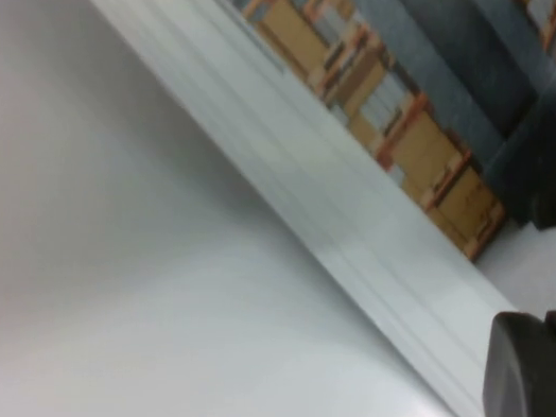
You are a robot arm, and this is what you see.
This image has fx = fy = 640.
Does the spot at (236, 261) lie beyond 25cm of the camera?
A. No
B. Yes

A.

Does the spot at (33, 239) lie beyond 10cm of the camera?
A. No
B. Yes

B.

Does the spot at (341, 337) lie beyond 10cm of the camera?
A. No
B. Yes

B.

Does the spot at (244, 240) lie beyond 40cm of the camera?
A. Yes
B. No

B.

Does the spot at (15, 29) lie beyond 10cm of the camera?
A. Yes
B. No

A.

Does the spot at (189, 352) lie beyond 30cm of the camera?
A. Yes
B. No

B.

